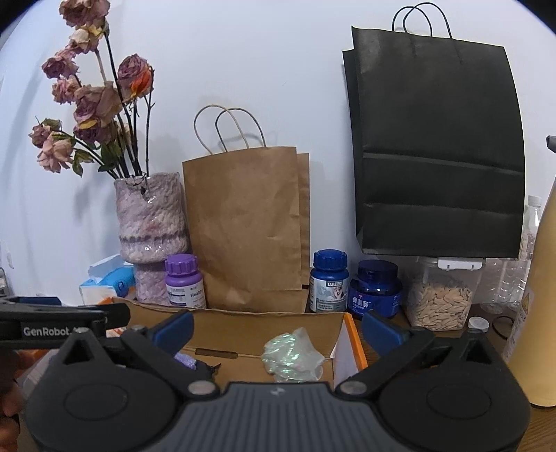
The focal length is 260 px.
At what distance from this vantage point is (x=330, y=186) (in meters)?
0.412

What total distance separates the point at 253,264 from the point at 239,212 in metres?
0.081

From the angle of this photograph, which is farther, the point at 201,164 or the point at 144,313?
the point at 201,164

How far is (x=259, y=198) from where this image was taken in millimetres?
367

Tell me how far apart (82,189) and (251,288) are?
56.1 centimetres

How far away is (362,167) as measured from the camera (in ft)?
0.964

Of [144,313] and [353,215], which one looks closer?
[144,313]

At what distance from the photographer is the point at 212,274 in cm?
42.9

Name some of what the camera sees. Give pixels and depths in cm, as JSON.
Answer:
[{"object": "seed container", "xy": [439, 302], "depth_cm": 31.4}, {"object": "crumpled cup", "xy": [292, 354], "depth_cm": 24.6}, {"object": "dark bag", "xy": [434, 149], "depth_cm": 26.4}, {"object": "open cardboard box", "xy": [263, 321], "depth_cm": 29.0}]

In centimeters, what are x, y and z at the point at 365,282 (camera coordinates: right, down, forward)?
(13.3, 4.9, 37.9)

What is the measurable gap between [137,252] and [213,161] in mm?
193

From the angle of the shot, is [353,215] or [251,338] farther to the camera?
[353,215]

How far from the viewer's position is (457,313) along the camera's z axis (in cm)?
31.4

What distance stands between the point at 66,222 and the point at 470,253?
96.5 cm

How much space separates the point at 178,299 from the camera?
37.9cm

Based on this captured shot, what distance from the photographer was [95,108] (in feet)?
0.823

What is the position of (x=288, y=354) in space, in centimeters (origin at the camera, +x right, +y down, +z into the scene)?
(1.0, 10.4, 24.6)

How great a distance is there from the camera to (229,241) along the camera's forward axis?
39.4 centimetres
